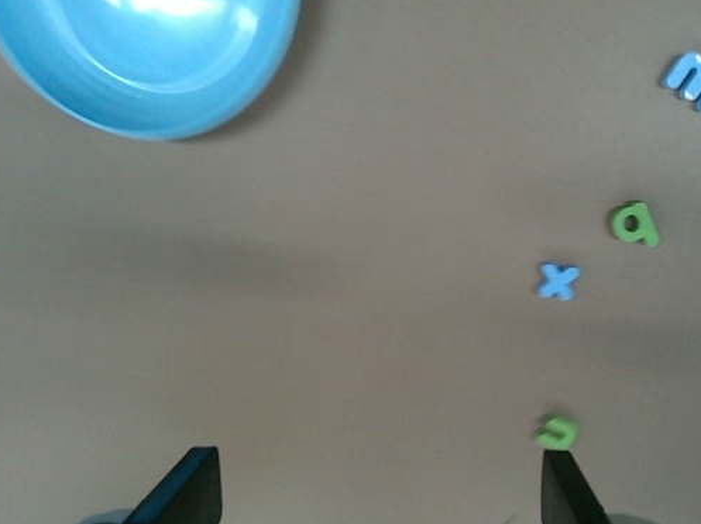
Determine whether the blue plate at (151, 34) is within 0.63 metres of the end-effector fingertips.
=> Yes
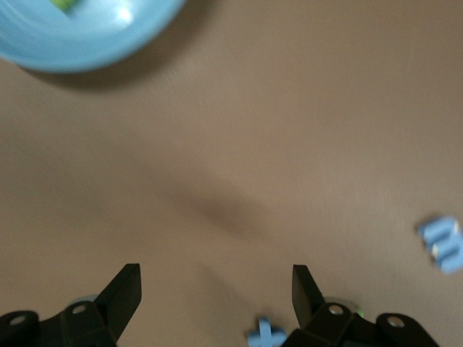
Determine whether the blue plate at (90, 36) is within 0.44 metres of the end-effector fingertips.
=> Yes
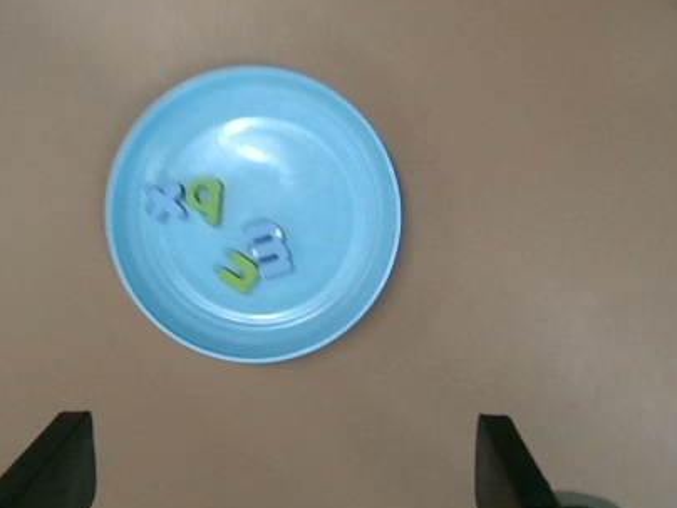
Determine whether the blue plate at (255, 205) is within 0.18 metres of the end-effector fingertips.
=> No
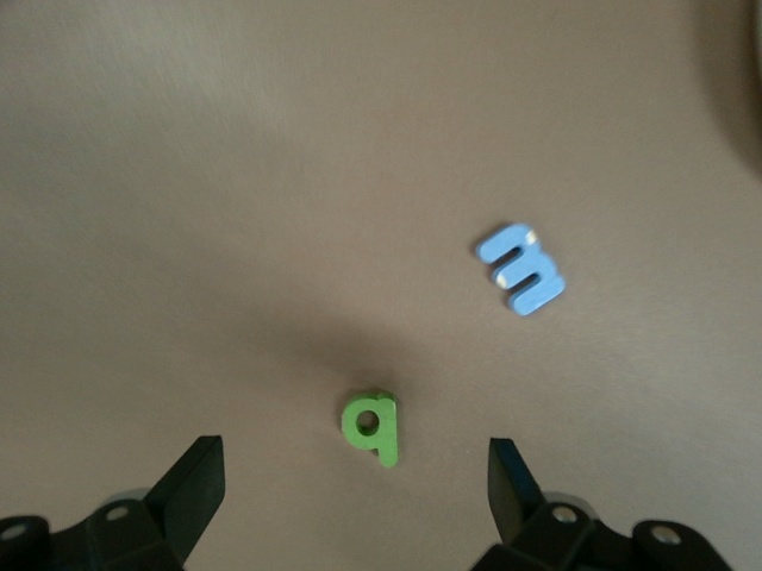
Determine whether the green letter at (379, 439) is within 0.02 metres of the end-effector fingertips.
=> No
